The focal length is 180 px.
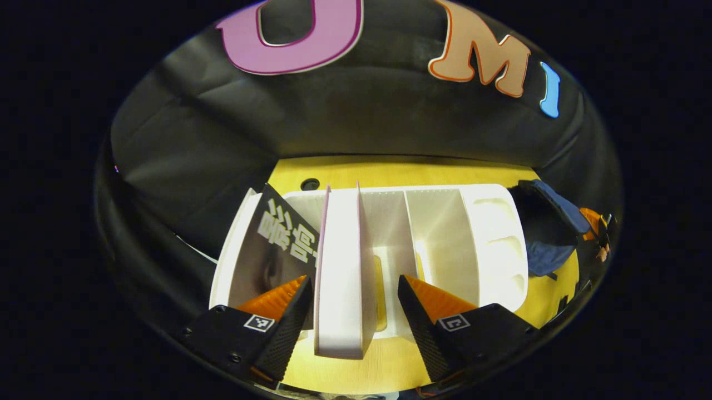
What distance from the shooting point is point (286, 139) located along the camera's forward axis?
42.3 cm

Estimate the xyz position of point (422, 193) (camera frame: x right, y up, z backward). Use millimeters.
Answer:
(88, 15, -224)

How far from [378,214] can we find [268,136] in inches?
14.81

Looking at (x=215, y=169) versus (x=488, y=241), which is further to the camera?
(x=215, y=169)

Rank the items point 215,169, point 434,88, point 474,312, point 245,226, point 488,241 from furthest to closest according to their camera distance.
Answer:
point 215,169 → point 434,88 → point 488,241 → point 245,226 → point 474,312

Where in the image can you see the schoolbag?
(548, 233)

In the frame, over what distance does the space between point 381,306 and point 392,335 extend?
8.0 cm

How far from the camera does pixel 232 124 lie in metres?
0.331

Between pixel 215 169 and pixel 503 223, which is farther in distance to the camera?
pixel 215 169

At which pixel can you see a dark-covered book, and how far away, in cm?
(281, 236), 16.5 cm

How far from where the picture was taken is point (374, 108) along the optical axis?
1.075 ft

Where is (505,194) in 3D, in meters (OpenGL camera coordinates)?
(0.237, 0.017, -0.208)

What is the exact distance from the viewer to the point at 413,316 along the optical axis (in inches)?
3.58

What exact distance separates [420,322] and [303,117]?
43.7cm

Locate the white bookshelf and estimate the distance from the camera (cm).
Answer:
(489,244), 18.1 cm

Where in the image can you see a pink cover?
(340, 266)

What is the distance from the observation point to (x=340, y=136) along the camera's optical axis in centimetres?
42.1

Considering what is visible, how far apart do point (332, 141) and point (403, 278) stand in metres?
0.416

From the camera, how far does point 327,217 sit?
0.474 ft

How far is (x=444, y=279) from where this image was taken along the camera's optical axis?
266 millimetres

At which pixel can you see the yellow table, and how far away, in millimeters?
(389, 169), 517 millimeters

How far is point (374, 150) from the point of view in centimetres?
48.0
